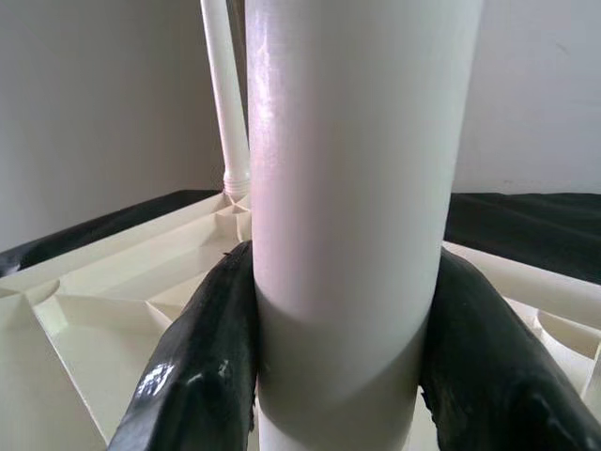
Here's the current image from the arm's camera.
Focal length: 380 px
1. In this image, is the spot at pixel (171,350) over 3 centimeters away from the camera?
yes
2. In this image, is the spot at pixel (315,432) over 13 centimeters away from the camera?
no
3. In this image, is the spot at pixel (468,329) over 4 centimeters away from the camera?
yes
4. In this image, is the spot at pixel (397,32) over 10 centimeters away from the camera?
no
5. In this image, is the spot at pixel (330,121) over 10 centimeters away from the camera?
no
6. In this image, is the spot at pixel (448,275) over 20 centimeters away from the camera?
no
